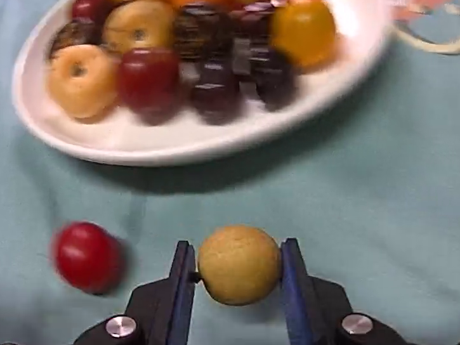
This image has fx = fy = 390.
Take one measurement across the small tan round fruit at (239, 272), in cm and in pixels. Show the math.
True size ≈ 2.5 cm
Edge pixels: (239, 225), (239, 305)
Apparent size = 305 − 225 = 80 px
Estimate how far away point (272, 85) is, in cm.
19.1
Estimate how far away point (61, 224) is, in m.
0.191
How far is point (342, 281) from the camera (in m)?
0.149
